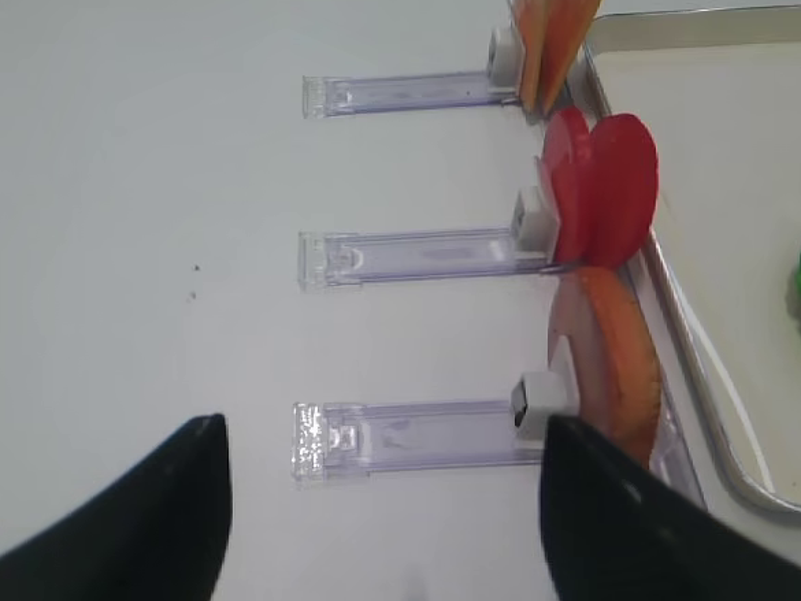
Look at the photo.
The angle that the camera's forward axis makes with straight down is 35 degrees.
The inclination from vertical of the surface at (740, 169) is 88 degrees.
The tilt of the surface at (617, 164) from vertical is 61 degrees.
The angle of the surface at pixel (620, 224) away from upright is 15 degrees.
